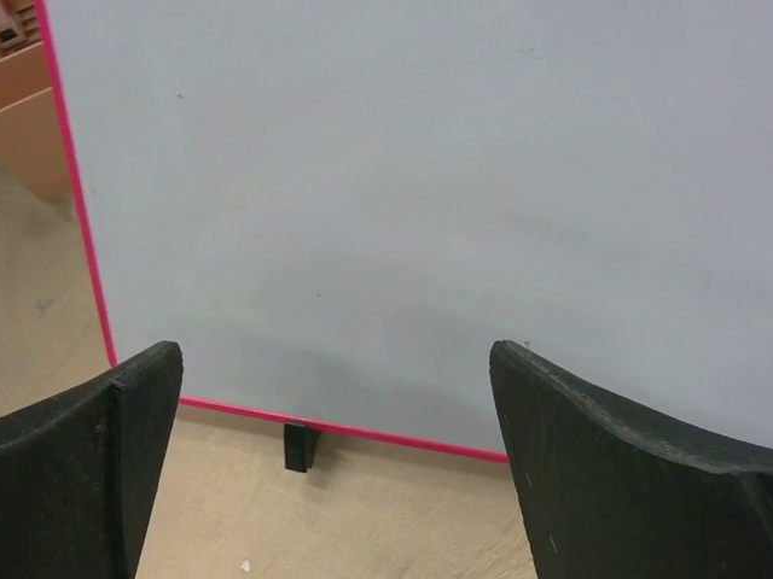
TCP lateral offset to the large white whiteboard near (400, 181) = 1.1 inches to the right
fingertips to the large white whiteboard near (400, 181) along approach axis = 3.9 inches
